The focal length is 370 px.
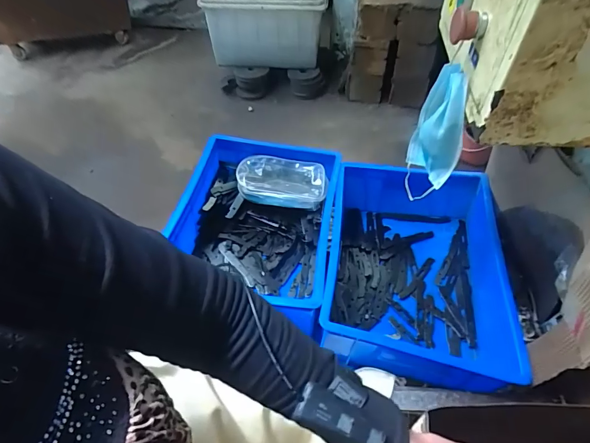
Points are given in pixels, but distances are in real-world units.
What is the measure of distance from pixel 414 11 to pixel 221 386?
6.227 ft

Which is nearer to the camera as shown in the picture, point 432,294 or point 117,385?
point 117,385

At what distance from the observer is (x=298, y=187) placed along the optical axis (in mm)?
805

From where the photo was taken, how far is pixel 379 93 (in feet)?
7.057

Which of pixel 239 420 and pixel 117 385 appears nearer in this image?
pixel 117 385

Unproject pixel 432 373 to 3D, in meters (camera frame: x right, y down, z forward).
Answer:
(0.211, 0.233, 0.567)

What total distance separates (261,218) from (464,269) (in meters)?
0.445

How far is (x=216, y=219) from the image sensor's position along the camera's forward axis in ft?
2.616

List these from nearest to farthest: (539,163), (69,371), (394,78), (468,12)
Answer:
(69,371)
(468,12)
(539,163)
(394,78)

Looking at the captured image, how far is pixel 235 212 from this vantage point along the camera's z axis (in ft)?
2.699

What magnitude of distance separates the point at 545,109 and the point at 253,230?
579 millimetres

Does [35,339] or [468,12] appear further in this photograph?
[468,12]

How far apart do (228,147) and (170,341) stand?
24.25 inches

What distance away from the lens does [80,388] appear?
0.221 meters

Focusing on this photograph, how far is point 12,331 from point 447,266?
74.1 centimetres

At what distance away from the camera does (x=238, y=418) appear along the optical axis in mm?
500

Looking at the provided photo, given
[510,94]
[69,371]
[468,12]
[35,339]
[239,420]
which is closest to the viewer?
[35,339]

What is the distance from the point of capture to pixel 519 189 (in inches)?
25.14

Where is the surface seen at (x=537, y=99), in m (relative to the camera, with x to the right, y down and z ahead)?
(0.245, -0.123, 0.373)

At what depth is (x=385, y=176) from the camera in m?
0.808

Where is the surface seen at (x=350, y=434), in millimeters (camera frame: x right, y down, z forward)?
(44, 168, 292)

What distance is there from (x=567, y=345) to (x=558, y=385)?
7.8 centimetres

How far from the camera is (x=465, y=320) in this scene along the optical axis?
700 millimetres
